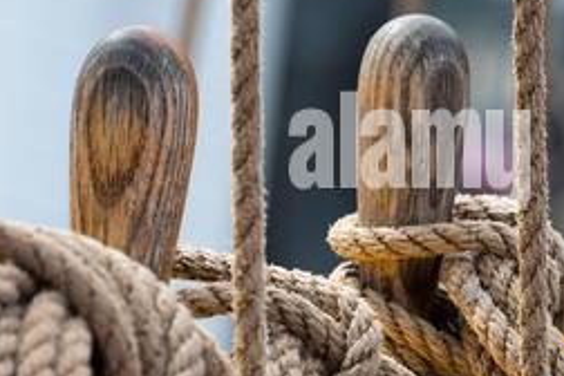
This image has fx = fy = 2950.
i wonder if the wooden belaying pin at x=410, y=146 is wider than 0.028m
Return a boolean.
Answer: True
